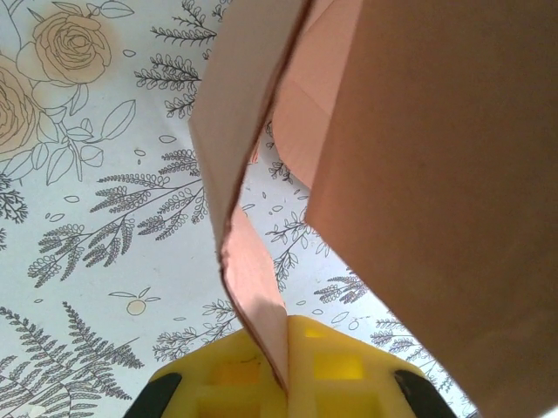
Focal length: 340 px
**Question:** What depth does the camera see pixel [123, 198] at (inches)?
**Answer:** about 5.9 inches

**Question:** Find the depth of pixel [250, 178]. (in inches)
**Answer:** about 6.4 inches

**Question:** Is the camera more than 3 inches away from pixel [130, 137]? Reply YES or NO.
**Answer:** YES

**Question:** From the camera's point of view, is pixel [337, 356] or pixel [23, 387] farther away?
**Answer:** pixel [23, 387]

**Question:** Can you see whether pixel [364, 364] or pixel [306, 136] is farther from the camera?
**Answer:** pixel [306, 136]

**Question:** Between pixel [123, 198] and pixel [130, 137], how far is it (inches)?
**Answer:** about 1.1 inches

